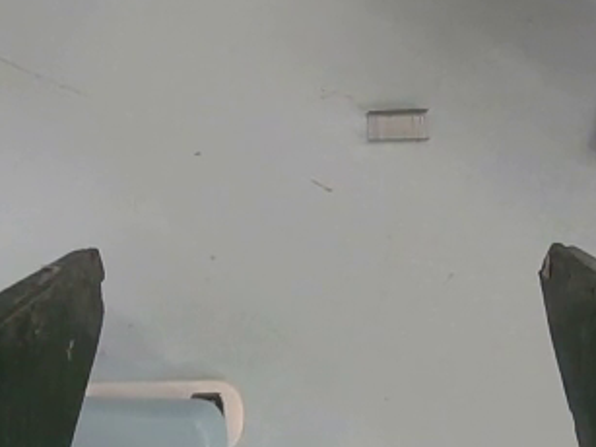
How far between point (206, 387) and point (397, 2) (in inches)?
7.23

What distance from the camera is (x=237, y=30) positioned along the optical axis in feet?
1.073

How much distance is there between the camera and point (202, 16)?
32.8 cm

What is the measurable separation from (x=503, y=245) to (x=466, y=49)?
86 mm

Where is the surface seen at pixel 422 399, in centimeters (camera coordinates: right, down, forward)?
(5.3, 7.3, 32.4)

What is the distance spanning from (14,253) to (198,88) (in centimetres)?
10.7

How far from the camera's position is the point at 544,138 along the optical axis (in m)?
0.320

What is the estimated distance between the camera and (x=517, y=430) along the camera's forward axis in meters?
0.323

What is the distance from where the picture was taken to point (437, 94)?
0.323 meters

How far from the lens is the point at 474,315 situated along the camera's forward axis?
12.71 inches

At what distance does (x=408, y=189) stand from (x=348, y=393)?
9.0 centimetres

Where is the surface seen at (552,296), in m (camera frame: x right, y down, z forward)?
(0.048, 0.014, 0.144)

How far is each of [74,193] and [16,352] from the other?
22.7 centimetres

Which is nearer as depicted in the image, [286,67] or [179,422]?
[179,422]

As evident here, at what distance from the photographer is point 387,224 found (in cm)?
32.5

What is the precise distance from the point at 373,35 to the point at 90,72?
4.91 inches

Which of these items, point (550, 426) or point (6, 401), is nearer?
point (6, 401)

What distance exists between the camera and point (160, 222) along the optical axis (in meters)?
0.330

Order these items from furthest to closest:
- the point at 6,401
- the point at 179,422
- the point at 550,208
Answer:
the point at 550,208
the point at 179,422
the point at 6,401

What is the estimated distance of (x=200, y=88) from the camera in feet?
1.076

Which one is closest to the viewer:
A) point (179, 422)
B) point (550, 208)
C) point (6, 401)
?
point (6, 401)

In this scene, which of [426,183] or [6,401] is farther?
[426,183]

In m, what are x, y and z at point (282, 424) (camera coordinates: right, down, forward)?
(-0.006, 0.084, 0.328)
